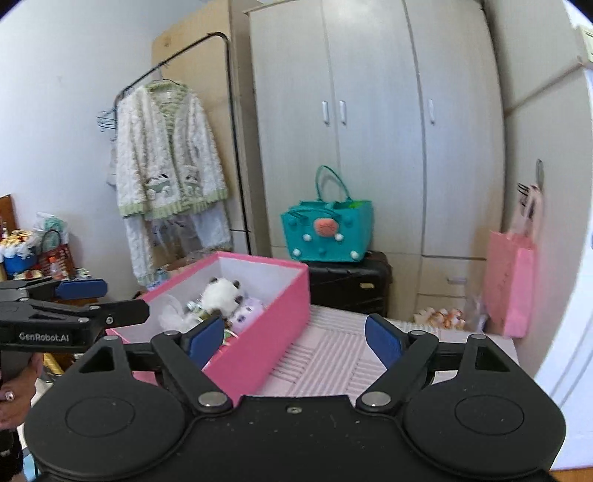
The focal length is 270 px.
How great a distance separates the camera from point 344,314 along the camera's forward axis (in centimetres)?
51.8

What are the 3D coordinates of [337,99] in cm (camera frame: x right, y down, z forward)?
(17.9, -64.0, 98.2)

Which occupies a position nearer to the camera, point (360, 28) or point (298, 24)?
point (360, 28)

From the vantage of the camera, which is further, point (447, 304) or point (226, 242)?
point (226, 242)

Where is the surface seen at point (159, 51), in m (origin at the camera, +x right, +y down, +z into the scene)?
(-0.929, -1.436, 1.352)

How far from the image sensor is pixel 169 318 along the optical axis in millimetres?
413

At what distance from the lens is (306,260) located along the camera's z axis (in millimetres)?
1099

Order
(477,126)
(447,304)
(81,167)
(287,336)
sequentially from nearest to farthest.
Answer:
(287,336) < (477,126) < (447,304) < (81,167)

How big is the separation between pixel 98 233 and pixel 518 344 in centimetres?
209.7

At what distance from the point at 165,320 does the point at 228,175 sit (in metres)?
1.13

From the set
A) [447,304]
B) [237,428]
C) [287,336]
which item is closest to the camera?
[237,428]

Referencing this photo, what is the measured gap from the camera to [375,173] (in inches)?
41.11

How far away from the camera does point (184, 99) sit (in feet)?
3.69

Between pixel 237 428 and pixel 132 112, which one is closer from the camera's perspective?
pixel 237 428

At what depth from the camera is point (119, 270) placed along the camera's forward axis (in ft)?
5.17

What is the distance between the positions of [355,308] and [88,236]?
155.7 cm

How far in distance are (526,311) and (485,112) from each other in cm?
75.1

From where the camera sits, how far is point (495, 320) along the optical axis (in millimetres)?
683

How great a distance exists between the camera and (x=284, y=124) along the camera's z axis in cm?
110.2

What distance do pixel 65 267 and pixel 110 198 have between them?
22.72 inches

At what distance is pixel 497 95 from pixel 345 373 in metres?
1.13

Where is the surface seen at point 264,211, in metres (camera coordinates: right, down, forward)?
(-0.157, -0.255, 1.510)

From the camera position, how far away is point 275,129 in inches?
44.39
